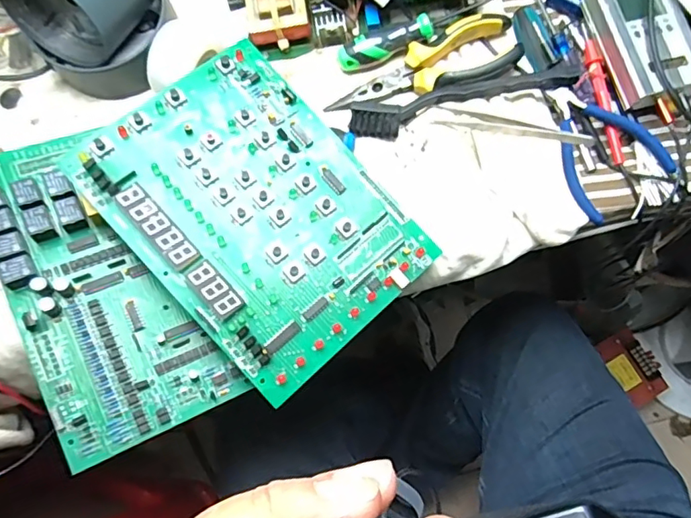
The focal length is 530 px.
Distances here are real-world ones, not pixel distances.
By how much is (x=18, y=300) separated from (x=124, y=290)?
64 millimetres

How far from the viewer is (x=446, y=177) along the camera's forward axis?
405 mm

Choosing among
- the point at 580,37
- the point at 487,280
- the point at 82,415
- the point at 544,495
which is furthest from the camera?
the point at 487,280

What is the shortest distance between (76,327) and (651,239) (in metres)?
0.495

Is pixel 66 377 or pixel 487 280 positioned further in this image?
pixel 487 280

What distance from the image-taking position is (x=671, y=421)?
0.960 metres

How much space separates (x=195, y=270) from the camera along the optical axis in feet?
1.158

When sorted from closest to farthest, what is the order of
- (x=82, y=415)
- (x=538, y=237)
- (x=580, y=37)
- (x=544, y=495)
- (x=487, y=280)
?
(x=82, y=415)
(x=538, y=237)
(x=580, y=37)
(x=544, y=495)
(x=487, y=280)

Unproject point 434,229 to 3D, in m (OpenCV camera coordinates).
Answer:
(0.069, -0.022, 0.403)

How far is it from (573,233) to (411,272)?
130 millimetres

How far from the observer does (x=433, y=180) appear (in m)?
0.408

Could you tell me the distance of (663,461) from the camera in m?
0.492

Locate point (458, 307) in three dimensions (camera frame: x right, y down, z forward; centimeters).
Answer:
(22.4, 9.6, 102.9)

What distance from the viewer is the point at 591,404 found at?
1.670ft

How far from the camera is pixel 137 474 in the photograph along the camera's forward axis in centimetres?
91.9

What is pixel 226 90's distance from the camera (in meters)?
0.388

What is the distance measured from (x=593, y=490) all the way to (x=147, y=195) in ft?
1.472

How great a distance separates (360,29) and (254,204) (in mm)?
182

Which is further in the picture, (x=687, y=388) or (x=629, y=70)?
(x=687, y=388)

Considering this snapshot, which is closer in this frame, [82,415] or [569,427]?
[82,415]

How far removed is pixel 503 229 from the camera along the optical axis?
0.394m

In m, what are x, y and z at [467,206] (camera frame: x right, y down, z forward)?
(0.094, -0.040, 0.398)

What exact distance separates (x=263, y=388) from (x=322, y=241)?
107mm
